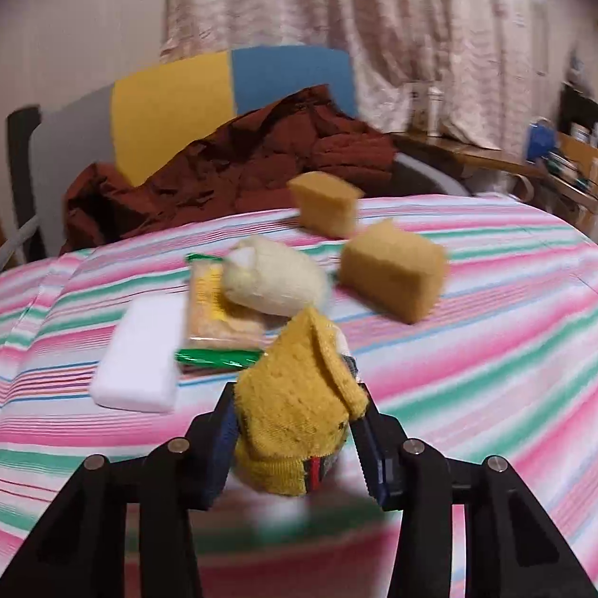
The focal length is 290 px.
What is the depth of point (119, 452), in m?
0.129
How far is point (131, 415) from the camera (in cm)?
14.9
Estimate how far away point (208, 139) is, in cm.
63.7
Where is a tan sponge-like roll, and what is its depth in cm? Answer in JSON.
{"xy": [392, 266], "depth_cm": 18.5}
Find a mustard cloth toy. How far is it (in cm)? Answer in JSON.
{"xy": [297, 399], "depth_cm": 9.6}
